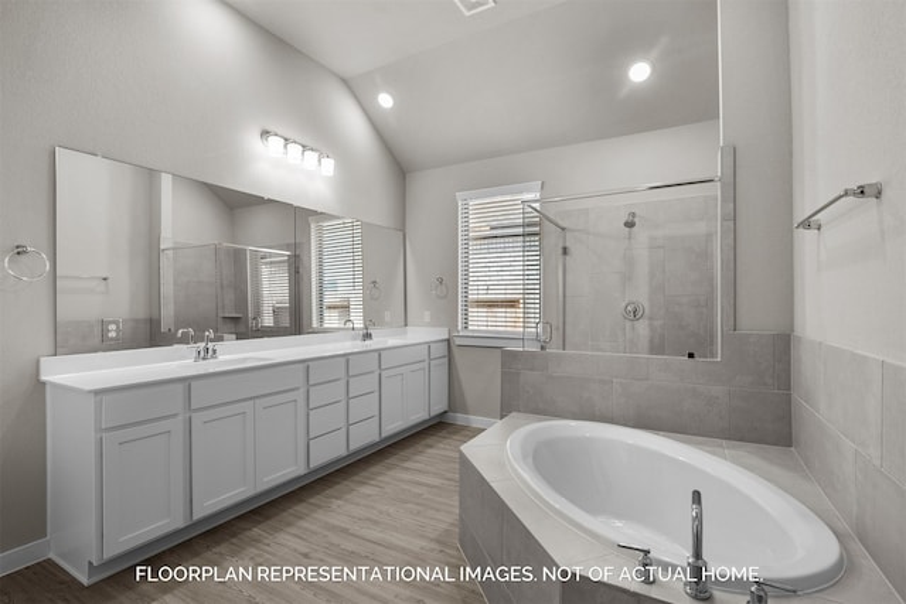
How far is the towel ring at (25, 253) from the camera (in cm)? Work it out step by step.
Opposite edges: (2, 263), (50, 263)
Real size: about 21.7 cm
Size in the image = 50 - 2 = 48 px
Focal length: about 430 px
Depth = focal length * real size / size in the image = 430 * 21.7 / 48 = 194.4 cm
